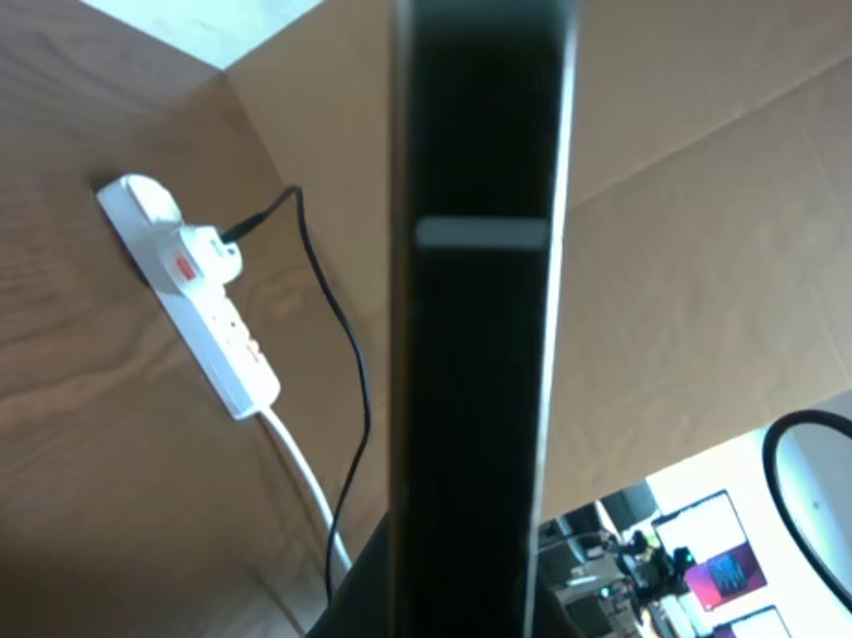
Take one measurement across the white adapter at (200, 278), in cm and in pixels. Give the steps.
Actual size ≈ 20.3 cm
Edge pixels: (136, 176), (275, 397)
Apparent size = √((275 - 136)² + (397 - 176)²) = 261 px
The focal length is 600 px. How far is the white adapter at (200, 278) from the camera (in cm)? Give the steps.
Depth = focal length · actual size / apparent size = 600 · 20.3 / 261 = 46.7 cm
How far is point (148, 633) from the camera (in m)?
0.312
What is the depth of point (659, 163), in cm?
79.1
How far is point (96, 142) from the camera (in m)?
0.481
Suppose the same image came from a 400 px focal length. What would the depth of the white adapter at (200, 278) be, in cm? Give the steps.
Depth = focal length · actual size / apparent size = 400 · 20.3 / 261 = 31.1 cm
